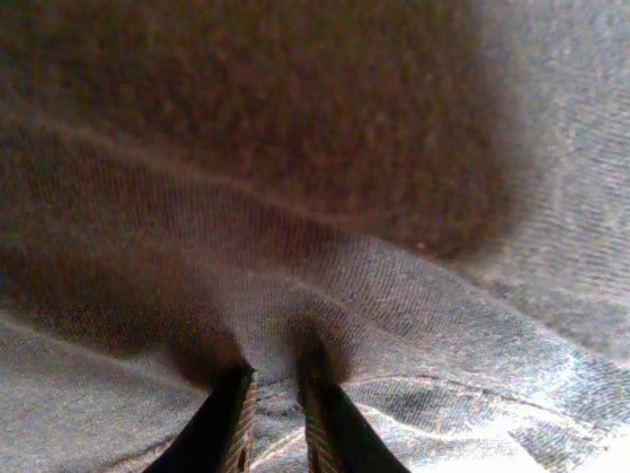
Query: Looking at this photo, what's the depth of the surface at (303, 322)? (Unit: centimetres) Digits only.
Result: 8.2
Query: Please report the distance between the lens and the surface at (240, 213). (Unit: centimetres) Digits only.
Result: 6.6
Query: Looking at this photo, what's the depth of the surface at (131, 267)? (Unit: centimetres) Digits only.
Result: 6.9
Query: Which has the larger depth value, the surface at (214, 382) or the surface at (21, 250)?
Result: surface at (214, 382)
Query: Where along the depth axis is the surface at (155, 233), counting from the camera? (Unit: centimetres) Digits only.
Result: 6.6
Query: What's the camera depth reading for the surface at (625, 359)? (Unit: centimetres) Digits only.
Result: 10.0
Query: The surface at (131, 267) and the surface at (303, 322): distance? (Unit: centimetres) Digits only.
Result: 3.3
